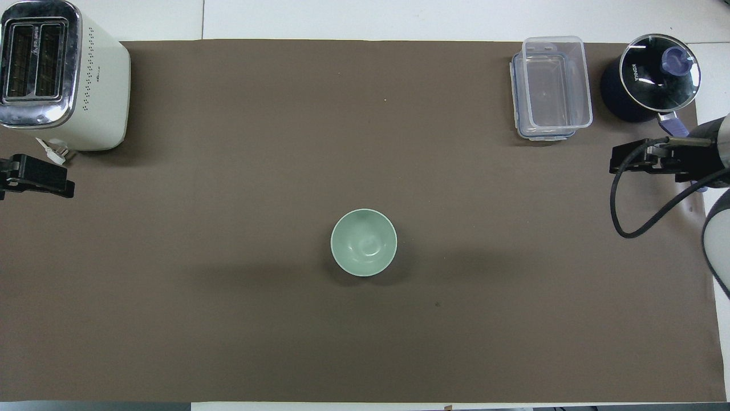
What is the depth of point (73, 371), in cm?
81.7
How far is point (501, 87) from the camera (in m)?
0.888
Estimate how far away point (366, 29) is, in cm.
91.0
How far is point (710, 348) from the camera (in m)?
0.818
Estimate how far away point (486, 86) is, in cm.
88.8
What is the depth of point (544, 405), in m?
0.811
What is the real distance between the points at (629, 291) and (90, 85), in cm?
117.1
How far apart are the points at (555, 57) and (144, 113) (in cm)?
94.0
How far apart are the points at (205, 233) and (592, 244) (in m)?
0.838
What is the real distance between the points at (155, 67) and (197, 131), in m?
0.180
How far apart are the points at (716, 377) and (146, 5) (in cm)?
149.8
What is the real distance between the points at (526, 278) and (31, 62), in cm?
107.1
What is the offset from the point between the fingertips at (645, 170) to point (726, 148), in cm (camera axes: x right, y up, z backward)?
-4.9, 0.5, 17.5
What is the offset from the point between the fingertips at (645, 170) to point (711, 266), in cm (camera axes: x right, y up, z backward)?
-12.3, -9.7, 24.2
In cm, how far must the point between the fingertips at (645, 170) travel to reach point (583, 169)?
33.6
